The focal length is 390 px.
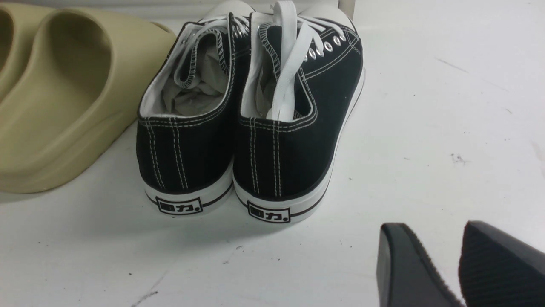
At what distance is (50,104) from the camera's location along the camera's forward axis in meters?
0.343

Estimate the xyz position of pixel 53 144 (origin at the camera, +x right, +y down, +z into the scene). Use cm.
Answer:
(-16.4, -1.0, 29.0)

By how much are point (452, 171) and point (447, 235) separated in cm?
6.3

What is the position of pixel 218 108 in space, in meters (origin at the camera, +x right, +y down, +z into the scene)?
(-0.032, -0.029, 0.230)

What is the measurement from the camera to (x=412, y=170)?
12.13 inches

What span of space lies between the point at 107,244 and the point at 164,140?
0.313ft

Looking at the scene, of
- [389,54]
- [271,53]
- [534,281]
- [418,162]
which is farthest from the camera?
[389,54]

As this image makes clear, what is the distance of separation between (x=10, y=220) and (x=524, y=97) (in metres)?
0.456

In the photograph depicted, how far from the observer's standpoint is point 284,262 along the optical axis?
255mm

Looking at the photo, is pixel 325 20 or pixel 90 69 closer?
pixel 325 20

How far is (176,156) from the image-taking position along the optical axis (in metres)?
0.239

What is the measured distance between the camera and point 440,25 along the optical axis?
1.566 feet

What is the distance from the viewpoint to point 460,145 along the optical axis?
0.325m

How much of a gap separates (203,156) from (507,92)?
0.308 meters

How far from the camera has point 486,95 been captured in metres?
0.373

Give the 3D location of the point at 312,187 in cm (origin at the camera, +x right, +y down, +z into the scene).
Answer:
(2.6, 1.9, 25.0)

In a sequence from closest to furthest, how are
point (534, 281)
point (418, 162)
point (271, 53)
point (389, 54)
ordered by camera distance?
point (534, 281), point (271, 53), point (418, 162), point (389, 54)

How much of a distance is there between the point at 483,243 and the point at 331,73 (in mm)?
164

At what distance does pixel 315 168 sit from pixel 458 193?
12.4 centimetres

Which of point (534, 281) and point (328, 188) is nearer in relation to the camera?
point (534, 281)

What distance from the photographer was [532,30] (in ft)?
1.512

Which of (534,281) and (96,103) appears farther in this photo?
(96,103)

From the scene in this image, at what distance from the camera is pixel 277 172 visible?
23.1 centimetres
